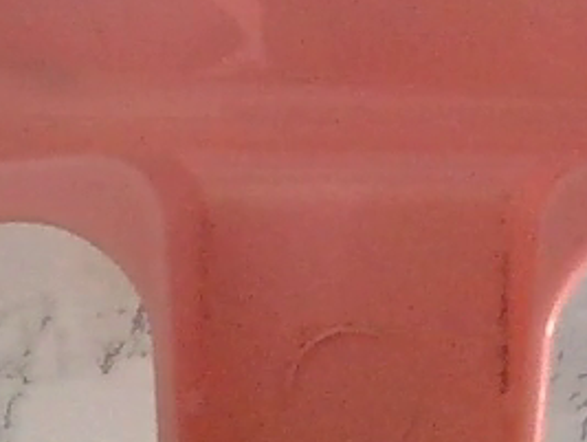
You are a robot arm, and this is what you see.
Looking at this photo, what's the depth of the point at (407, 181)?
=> about 5.7 centimeters
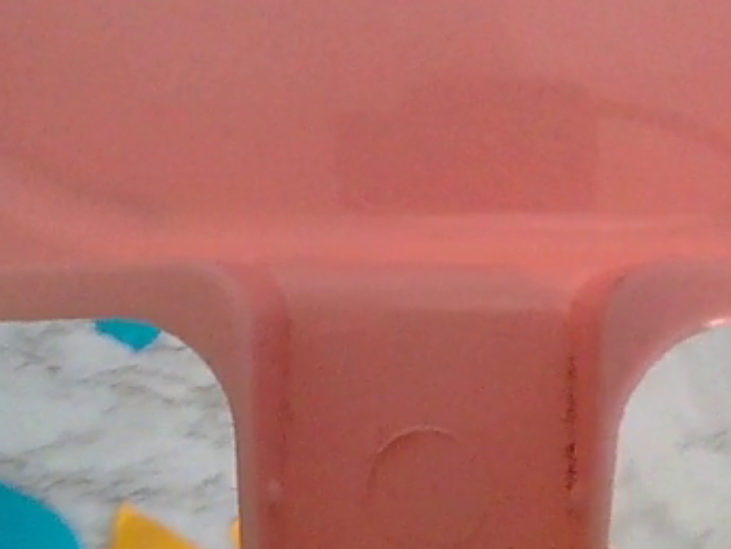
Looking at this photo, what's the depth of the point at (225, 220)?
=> about 9.2 centimeters
